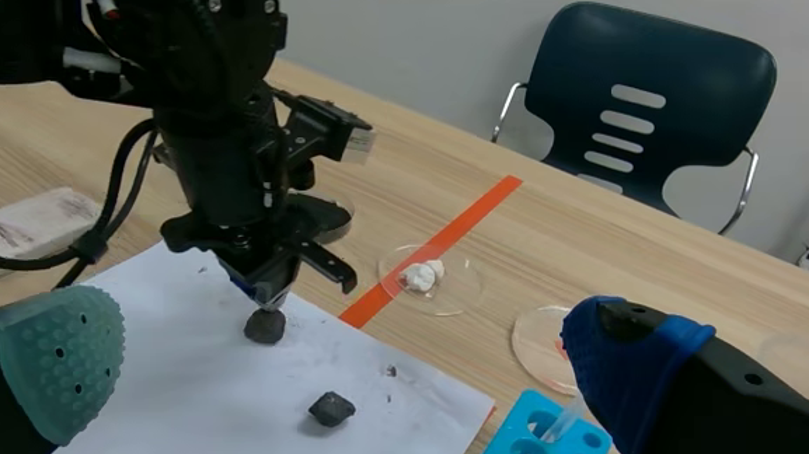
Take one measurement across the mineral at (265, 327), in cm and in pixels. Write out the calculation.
Real size ~ 2.7 cm
Opposite edges: (244, 327), (283, 327)
Size in pixels = 283 - 244 = 39 px
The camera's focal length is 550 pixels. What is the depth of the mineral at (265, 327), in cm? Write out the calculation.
Distance = focal length * real size / size in pixels = 550 * 2.7 / 39 = 38.1 cm
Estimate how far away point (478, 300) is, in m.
0.463
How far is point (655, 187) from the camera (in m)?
1.125
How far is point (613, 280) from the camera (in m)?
0.513
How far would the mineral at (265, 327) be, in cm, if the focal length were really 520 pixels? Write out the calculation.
Distance = focal length * real size / size in pixels = 520 * 2.7 / 39 = 36.0 cm
